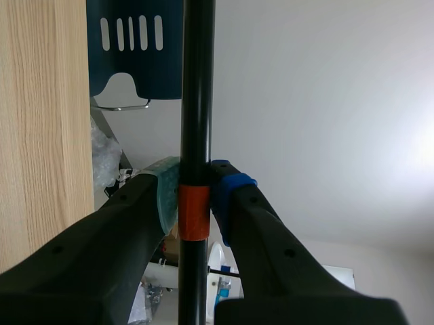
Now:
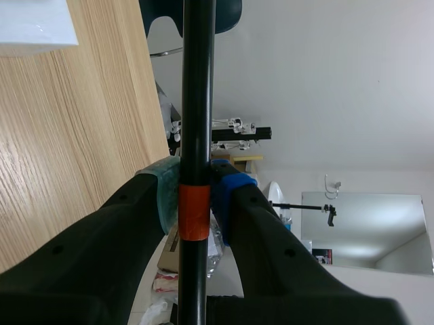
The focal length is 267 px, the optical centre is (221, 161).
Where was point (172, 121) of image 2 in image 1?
[120, 168]
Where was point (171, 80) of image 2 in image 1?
[125, 129]
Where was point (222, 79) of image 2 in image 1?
[176, 136]
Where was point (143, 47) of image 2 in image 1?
[84, 111]
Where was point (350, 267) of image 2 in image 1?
out of view
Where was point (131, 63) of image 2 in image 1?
[65, 127]
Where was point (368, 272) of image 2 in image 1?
out of view
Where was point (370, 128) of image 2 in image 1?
[310, 201]
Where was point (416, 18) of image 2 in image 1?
[349, 115]
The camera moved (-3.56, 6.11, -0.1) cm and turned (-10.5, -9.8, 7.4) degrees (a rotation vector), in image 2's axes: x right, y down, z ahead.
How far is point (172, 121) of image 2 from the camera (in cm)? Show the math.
Match in image 1: (120, 168)
Lens distortion: small
With the camera's turn undone = (120, 168) rotated by (10.5, 9.8, -7.4) degrees = (167, 129)
Disparity in y = 129 - 121 = 8 px, too small to triangulate
Estimated depth ≈ 184.7 cm
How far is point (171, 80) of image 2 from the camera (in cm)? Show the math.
Match in image 1: (125, 129)
Lens distortion: small
With the camera's turn undone = (125, 129) rotated by (10.5, 9.8, -7.4) degrees = (165, 90)
Disparity in y = 90 - 80 = 10 px
Pixels from centre = 90 - 161 = -71 px
Depth = (focal length × move down - pixels from centre × move ahead) / disparity = (267 × 6.11 - (-71) × (-0.1)) / 10 = (1631.37 - 7.1) / 10 = 1624.27 / 10 = 162.4 cm
